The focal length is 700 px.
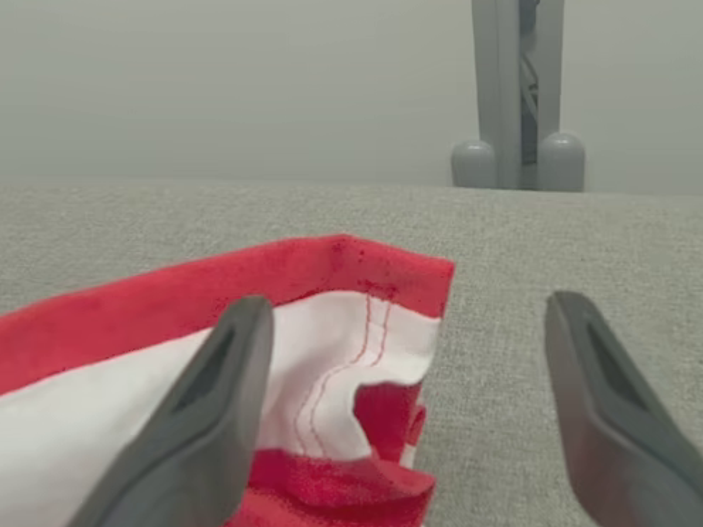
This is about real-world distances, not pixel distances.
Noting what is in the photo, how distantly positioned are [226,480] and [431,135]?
0.538m

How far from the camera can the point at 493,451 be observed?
0.593 feet

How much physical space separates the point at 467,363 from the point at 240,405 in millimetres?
130

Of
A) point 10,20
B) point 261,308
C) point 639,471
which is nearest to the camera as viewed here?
point 639,471

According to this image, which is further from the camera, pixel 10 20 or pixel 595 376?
pixel 10 20

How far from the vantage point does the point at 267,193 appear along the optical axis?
326 mm

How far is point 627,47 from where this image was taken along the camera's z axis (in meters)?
0.517

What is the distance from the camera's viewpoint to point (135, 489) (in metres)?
0.075

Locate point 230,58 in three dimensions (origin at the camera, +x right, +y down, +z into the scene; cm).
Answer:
(-10.4, -17.6, 60.3)

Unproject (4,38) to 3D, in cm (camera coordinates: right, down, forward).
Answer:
(-31.5, -20.5, 65.1)

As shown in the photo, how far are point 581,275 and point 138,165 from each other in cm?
55.0

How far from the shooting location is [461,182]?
0.607 m

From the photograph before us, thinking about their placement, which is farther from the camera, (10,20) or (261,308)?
(10,20)

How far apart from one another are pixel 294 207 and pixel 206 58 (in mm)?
352

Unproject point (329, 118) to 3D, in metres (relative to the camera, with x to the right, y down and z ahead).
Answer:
(-0.019, -0.129, 0.615)

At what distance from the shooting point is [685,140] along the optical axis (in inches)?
21.54

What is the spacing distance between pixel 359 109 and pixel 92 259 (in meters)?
0.358

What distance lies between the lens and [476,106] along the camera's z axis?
0.574 m

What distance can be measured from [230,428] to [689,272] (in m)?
0.202

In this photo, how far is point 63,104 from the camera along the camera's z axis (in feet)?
2.233

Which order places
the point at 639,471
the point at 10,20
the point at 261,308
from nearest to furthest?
the point at 639,471, the point at 261,308, the point at 10,20

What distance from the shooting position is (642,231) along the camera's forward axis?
0.262m
